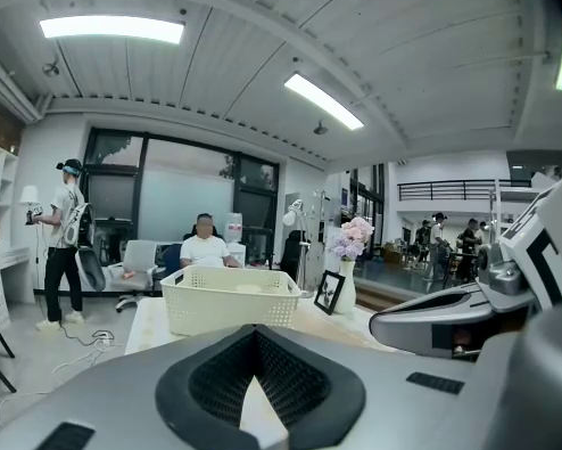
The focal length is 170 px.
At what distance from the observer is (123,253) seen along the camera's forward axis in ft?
6.439

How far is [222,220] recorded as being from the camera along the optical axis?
2.973 metres

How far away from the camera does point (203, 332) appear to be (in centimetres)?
34.9

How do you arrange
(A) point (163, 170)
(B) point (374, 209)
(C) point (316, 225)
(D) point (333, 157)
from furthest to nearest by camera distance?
1. (B) point (374, 209)
2. (D) point (333, 157)
3. (C) point (316, 225)
4. (A) point (163, 170)

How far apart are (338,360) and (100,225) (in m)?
3.199

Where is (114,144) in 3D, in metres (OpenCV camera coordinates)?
(-2.532, -1.372, 1.840)

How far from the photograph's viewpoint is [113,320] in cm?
114.3

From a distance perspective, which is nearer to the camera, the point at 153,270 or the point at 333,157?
the point at 153,270

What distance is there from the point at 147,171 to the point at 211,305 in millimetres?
2870

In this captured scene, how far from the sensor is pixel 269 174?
11.753ft

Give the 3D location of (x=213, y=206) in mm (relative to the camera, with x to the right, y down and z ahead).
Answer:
(-1179, -337, 2866)

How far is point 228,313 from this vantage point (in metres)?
0.357

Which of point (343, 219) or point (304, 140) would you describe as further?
point (343, 219)

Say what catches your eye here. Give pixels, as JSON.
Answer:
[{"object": "ceiling lights", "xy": [112, 27]}]

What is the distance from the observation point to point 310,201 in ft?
10.725

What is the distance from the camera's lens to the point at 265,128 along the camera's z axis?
2.833 metres

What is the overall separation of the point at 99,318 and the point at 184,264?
1.232 metres

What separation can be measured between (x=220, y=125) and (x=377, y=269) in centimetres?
521.2
